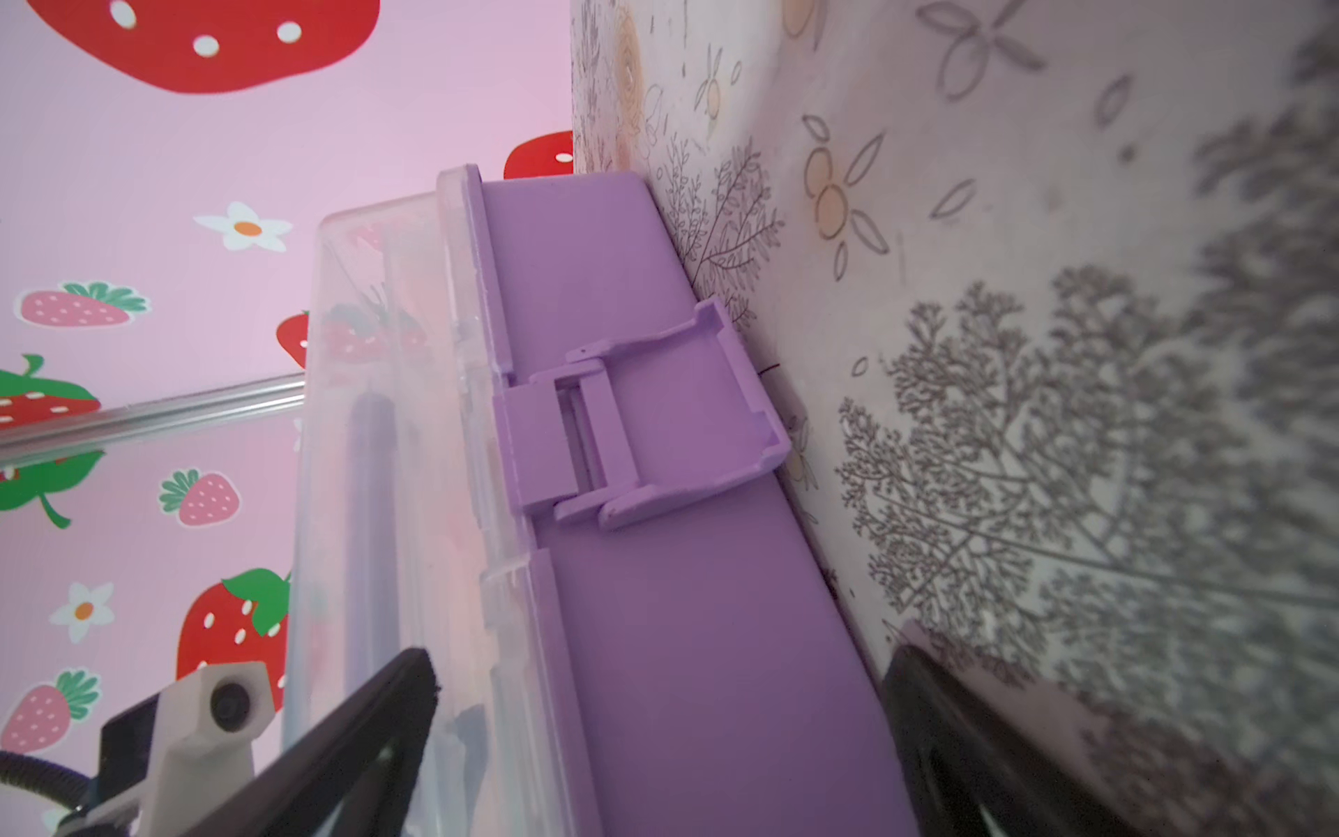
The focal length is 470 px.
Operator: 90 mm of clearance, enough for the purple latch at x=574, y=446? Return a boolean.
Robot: true
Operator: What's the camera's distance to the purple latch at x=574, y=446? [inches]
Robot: 4.7
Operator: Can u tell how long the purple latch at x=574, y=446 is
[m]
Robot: 0.066
